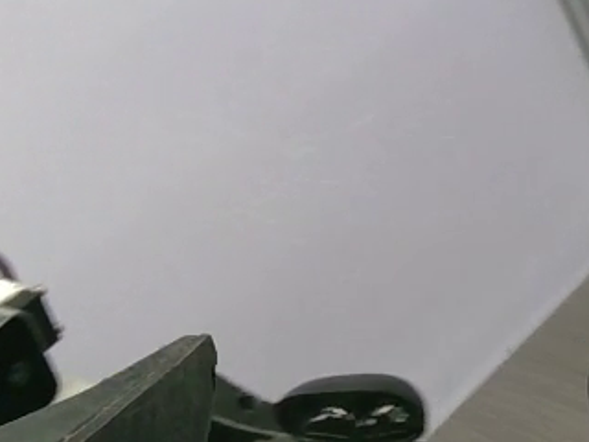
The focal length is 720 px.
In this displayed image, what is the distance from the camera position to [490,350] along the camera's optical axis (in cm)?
83.9

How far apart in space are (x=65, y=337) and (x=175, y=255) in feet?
0.400

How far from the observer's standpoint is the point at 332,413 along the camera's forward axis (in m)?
0.220

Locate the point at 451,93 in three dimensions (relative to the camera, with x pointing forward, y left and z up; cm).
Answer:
(80.8, -17.8, 14.4)

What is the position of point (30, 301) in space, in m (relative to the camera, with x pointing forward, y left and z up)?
(0.266, 0.090, -0.029)

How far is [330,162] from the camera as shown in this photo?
76.2 cm

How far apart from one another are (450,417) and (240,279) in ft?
0.864

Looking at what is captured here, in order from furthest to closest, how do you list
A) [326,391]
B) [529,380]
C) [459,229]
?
[459,229], [529,380], [326,391]

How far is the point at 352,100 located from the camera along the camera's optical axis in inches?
30.20

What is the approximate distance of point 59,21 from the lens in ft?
2.196

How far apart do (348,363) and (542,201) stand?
0.316 meters

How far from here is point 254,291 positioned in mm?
738

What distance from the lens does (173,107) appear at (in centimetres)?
70.5

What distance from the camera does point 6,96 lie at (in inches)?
25.89

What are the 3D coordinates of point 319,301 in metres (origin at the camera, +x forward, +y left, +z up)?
(0.761, -0.027, -0.085)

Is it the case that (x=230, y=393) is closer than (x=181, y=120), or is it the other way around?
(x=230, y=393)

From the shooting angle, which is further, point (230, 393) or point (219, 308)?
point (219, 308)

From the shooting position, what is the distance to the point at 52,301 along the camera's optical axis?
2.211 ft

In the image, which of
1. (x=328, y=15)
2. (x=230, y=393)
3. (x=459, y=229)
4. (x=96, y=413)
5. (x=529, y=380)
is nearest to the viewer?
(x=96, y=413)

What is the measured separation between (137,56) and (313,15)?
0.590 ft

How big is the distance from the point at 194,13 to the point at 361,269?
30.1cm

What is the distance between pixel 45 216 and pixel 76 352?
0.409 ft

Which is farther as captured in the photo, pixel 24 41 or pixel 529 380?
pixel 529 380
